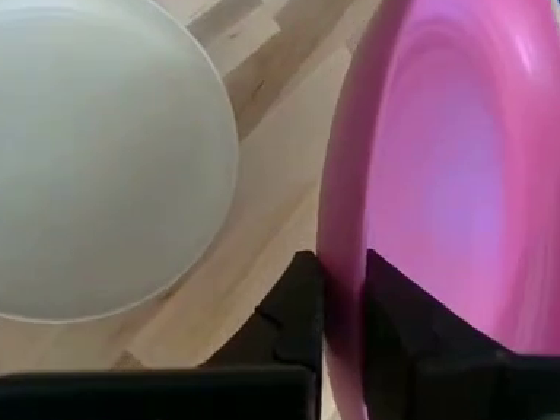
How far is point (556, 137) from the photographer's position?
20.2 centimetres

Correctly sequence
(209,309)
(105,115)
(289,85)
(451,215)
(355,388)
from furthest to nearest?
(289,85), (209,309), (105,115), (451,215), (355,388)

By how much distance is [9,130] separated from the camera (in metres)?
0.277

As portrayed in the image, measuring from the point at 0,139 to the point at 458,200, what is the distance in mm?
252

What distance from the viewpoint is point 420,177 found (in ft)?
0.506

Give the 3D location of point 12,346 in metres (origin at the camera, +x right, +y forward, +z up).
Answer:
(-0.155, 0.279, -0.079)

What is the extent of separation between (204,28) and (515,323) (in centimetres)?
28.2

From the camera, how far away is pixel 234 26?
1.176 feet

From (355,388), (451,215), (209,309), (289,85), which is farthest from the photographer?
(289,85)

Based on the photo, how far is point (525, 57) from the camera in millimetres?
194

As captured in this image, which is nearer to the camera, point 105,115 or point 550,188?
point 550,188

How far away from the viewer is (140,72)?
0.319 metres

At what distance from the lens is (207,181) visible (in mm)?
347

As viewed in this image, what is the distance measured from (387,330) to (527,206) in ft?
0.549

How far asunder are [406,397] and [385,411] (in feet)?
0.036

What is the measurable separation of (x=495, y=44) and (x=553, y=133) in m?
0.050

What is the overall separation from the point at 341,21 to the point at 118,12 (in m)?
0.204

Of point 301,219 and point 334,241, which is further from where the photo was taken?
point 301,219

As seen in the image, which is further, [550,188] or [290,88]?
[290,88]

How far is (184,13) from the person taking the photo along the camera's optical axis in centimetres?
33.7

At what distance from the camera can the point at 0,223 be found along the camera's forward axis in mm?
275

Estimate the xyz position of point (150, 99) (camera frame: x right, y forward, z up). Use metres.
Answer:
(-0.088, 0.323, 0.076)

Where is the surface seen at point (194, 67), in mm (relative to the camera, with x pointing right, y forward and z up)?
(-60, 333, 101)
